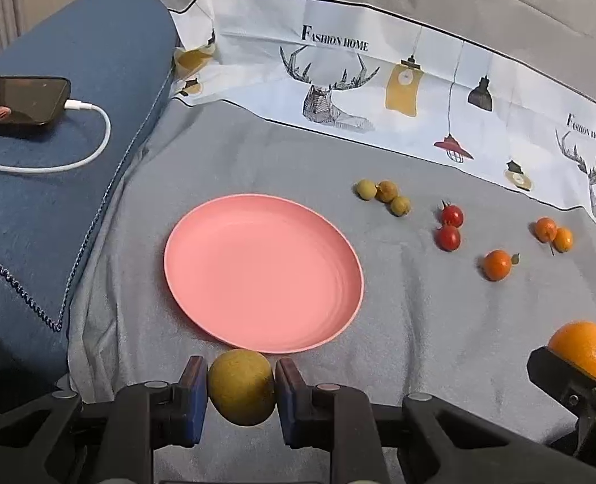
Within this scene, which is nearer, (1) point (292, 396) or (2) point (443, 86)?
(1) point (292, 396)

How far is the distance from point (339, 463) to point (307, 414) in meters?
0.03

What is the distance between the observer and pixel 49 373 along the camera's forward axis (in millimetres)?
278

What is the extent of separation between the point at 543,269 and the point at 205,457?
0.53 meters

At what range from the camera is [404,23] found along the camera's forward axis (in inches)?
26.75

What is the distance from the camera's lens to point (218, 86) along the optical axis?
66.7 centimetres

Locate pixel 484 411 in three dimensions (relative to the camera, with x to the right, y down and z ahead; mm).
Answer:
(196, 169, 378)

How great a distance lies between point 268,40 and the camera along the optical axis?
70.7 cm

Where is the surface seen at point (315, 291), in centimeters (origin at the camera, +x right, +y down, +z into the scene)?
(1.8, 5.0, 42.8)

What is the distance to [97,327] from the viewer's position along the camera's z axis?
32.7cm

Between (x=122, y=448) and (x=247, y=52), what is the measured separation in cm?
75.6

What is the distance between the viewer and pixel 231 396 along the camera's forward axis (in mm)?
123

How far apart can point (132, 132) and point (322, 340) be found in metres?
0.32

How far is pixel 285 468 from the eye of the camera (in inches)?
12.25

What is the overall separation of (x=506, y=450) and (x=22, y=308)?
0.29m

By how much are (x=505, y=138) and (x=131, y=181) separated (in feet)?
2.29

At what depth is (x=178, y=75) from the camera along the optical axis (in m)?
0.66

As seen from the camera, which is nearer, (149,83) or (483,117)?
(149,83)

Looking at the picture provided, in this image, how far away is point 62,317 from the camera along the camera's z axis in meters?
0.30

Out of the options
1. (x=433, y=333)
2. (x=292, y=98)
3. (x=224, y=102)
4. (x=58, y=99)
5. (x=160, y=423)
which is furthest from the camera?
(x=292, y=98)

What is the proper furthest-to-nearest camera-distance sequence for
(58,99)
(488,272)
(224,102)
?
(224,102) > (488,272) > (58,99)

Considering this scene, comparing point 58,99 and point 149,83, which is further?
point 149,83

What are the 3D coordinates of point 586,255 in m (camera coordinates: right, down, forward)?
(0.497, 0.014, 0.599)
